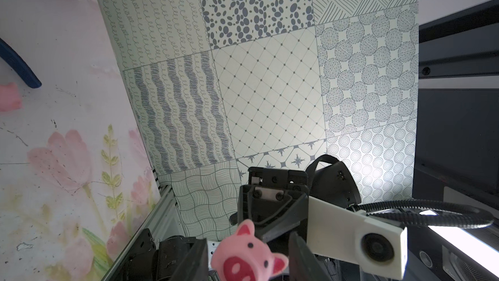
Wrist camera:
> State the lateral offset of the pink pig at (244, 263) with respect to the gripper tips.
0.1 inches left to line up with the pink pig at (244, 263).
> Can you tell how far the pink pig at (244, 263) is from the camera?
Looks like 3.7 inches.
